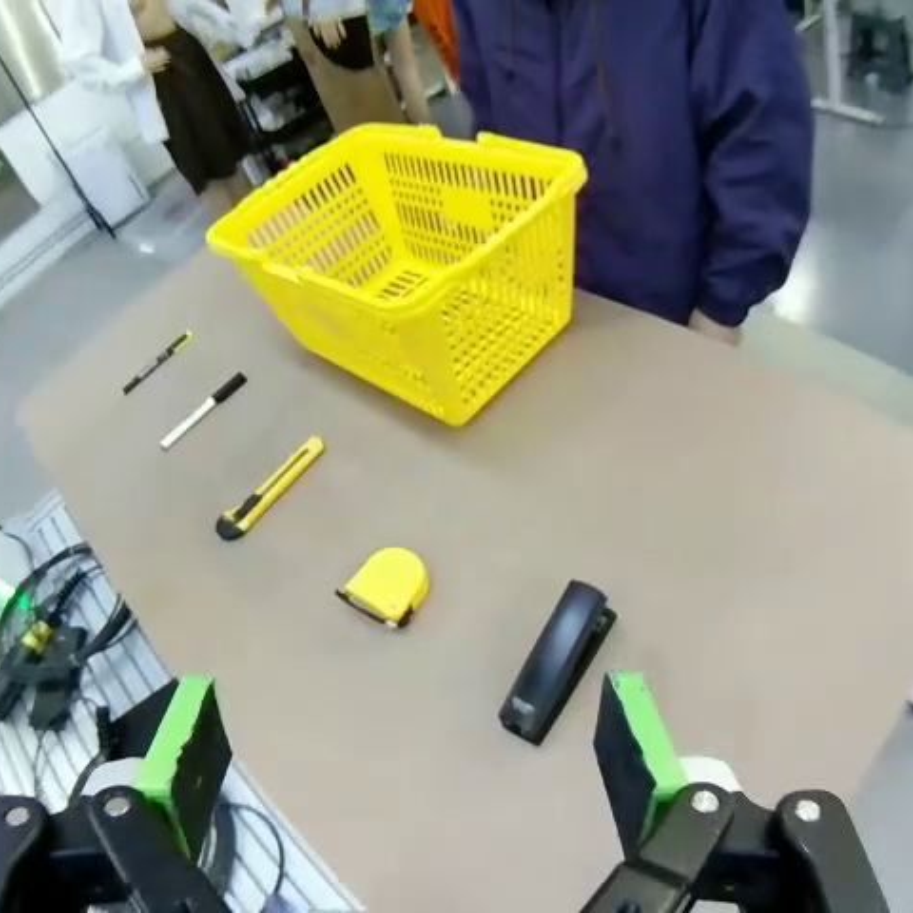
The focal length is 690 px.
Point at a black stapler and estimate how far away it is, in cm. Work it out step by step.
Pixel: (575, 632)
Opposite edges: (513, 733), (599, 591)
Size in pixels = √((599 - 513)² + (733 - 591)²) = 166 px
Physical size ≈ 11.7 cm
Distance = focal length × physical size / size in pixels = 690 × 11.7 / 166 = 48.6 cm
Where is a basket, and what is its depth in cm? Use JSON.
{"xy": [409, 252], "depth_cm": 86.9}
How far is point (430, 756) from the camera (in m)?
0.49
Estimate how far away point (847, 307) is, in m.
1.78
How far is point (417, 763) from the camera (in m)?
0.49
